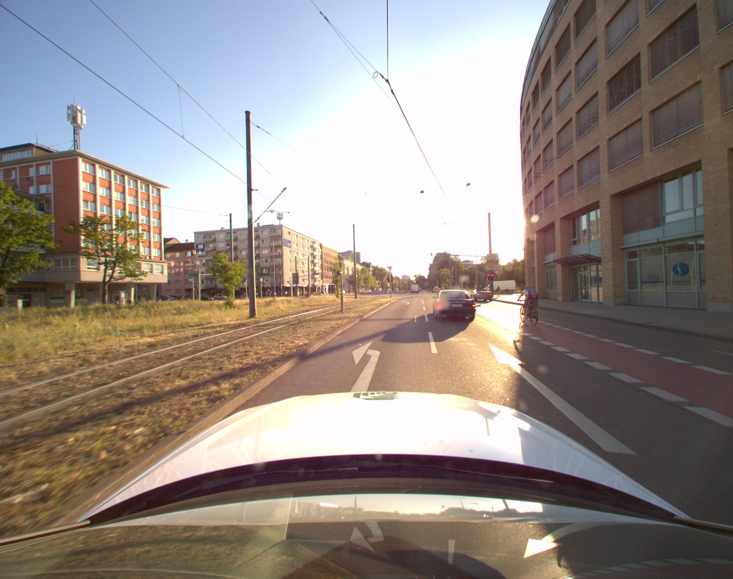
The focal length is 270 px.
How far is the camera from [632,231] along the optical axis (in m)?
16.4

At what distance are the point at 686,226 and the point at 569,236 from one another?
882cm

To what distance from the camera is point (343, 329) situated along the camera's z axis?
32.5 ft

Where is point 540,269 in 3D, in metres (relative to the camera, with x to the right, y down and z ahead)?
(17.09, -1.80, 27.79)

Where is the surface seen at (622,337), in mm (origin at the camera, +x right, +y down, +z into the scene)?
(7454, 1462, 8162)

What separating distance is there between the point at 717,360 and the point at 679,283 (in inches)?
474

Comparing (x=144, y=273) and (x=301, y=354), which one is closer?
(x=301, y=354)

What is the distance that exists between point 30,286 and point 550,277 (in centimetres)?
6774

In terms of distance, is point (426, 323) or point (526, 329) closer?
point (526, 329)

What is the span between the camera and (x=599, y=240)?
19.1 meters

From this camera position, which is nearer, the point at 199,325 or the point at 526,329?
the point at 526,329

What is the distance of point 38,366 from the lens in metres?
5.81

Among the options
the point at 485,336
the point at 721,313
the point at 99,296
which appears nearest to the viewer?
the point at 485,336

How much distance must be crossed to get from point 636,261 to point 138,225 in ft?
191

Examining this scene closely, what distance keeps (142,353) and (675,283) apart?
74.7 ft

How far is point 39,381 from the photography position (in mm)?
4871

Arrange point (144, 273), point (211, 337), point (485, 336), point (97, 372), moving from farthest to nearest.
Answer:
point (144, 273)
point (211, 337)
point (485, 336)
point (97, 372)

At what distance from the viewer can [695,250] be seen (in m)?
13.2

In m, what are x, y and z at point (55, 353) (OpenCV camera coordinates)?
(-8.38, 1.72, 7.27)

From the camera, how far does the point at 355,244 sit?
41.5m

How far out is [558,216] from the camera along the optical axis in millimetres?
22979

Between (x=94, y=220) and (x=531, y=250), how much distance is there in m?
59.4

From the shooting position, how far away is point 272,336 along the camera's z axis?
8460mm
